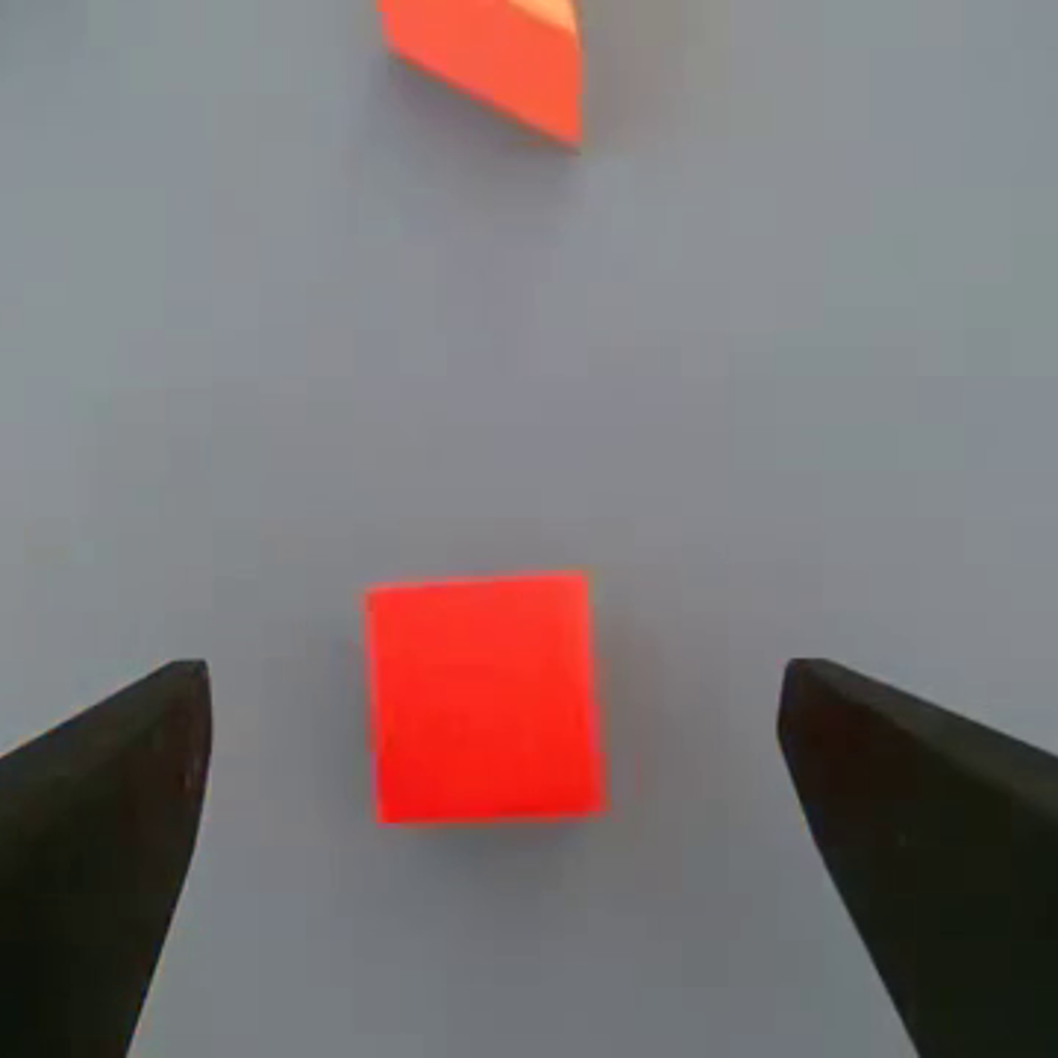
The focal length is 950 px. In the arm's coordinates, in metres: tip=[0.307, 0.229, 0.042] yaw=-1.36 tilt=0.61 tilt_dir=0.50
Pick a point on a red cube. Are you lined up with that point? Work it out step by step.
Red cube: at (480, 695)
Going straight down, the gripper lands at: (509, 700)
Offset right in the picture ≈ -0.003 m
Offset up in the picture ≈ 0.000 m
Picture right, in the arm's axes = (cos(yaw), sin(yaw)) = (cos(-1.36), sin(-1.36)) = (0.209, -0.978)
Picture up, in the arm's axes = (-sin(yaw), cos(yaw)) = (0.978, 0.209)
Move = offset right × picture right + offset up × picture up = -0.003 × (0.209, -0.978) + 0.000 × (0.978, 0.209) = (-0.001, 0.003) m
New position = tip + move = (0.307, 0.229) + (-0.001, 0.003) = (0.306, 0.232) m
Length of the move = √((-0.001)² + 0.003²) = 0.003 m
Lined up (within 0.02 m)? 0.003 < 0.02, so yes
